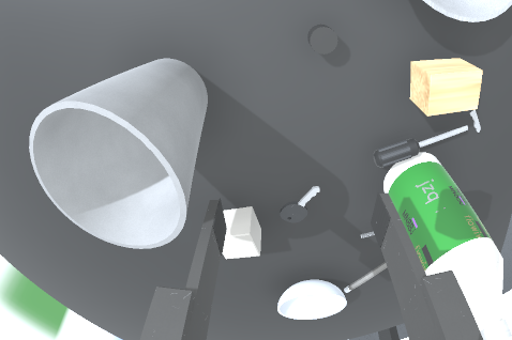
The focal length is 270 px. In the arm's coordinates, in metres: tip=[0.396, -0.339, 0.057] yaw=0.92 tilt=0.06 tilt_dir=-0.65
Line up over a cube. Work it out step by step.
Cube: at (241, 233)
Spot straight below the gripper: (292, 136)
Gap right in the picture ≈ -0.047 m
Gap up in the picture ≈ -0.079 m
Picture right, in the arm's axes = (cos(yaw), sin(yaw)) = (cos(0.92), sin(0.92)) = (0.606, 0.796)
Picture up, in the arm's axes = (-sin(yaw), cos(yaw)) = (-0.796, 0.606)
Move = gap right · picture right + gap up · picture up = -0.047 · (0.606, 0.796) + (-0.079) · (-0.796, 0.606) = (0.034, -0.085) m
New position = tip + move = (0.396, -0.339) + (0.034, -0.085) = (0.430, -0.424) m
Length of the move = √(0.034² + (-0.085)²) = 0.092 m
Lined up already (within 0.02 m)? 0.092 ≥ 0.02, so no
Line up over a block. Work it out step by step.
Block: at (445, 86)
Spot straight below the gripper: (292, 136)
Gap right in the picture ≈ 0.104 m
Gap up in the picture ≈ 0.057 m
Picture right, in the arm's axes = (cos(yaw), sin(yaw)) = (cos(0.92), sin(0.92)) = (0.606, 0.796)
Picture up, in the arm's axes = (-sin(yaw), cos(yaw)) = (-0.796, 0.606)
Move = gap right · picture right + gap up · picture up = 0.104 · (0.606, 0.796) + 0.057 · (-0.796, 0.606) = (0.018, 0.117) m
New position = tip + move = (0.396, -0.339) + (0.018, 0.117) = (0.414, -0.222) m
Length of the move = √(0.018² + 0.117²) = 0.118 m
Lined up already (within 0.02 m)? 0.118 ≥ 0.02, so no
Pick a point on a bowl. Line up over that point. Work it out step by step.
Bowl: at (311, 303)
Spot straight below the gripper: (292, 136)
Gap right in the picture ≈ 0.029 m
Gap up in the picture ≈ -0.284 m
Picture right, in the arm's axes = (cos(yaw), sin(yaw)) = (cos(0.92), sin(0.92)) = (0.606, 0.796)
Picture up, in the arm's axes = (-sin(yaw), cos(yaw)) = (-0.796, 0.606)
Move = gap right · picture right + gap up · picture up = 0.029 · (0.606, 0.796) + (-0.284) · (-0.796, 0.606) = (0.244, -0.149) m
New position = tip + move = (0.396, -0.339) + (0.244, -0.149) = (0.640, -0.488) m
Length of the move = √(0.244² + (-0.149)²) = 0.286 m
Lined up already (within 0.02 m)? 0.286 ≥ 0.02, so no
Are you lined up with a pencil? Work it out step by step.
Pencil: at (365, 277)
Spot straight below the gripper: (292, 136)
Gap right in the picture ≈ 0.103 m
Gap up in the picture ≈ -0.226 m
Picture right, in the arm's axes = (cos(yaw), sin(yaw)) = (cos(0.92), sin(0.92)) = (0.606, 0.796)
Picture up, in the arm's axes = (-sin(yaw), cos(yaw)) = (-0.796, 0.606)
Move = gap right · picture right + gap up · picture up = 0.103 · (0.606, 0.796) + (-0.226) · (-0.796, 0.606) = (0.242, -0.055) m
New position = tip + move = (0.396, -0.339) + (0.242, -0.055) = (0.638, -0.394) m
Length of the move = √(0.242² + (-0.055)²) = 0.248 m
Lined up (within 0.02 m)? 0.248 ≥ 0.02, so no
